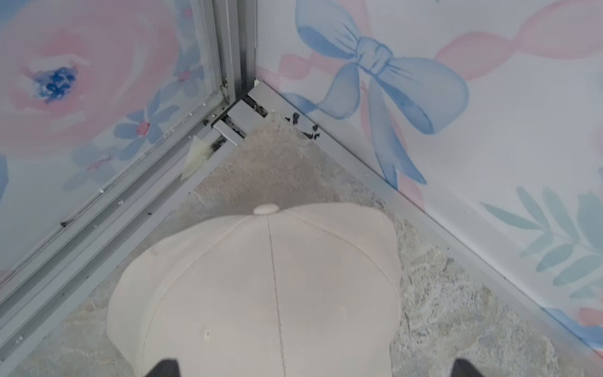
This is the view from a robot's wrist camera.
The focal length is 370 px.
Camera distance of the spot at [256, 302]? approx. 190 mm
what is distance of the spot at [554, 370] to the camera approx. 293 mm
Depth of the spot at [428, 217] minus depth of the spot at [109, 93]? approx. 48 mm
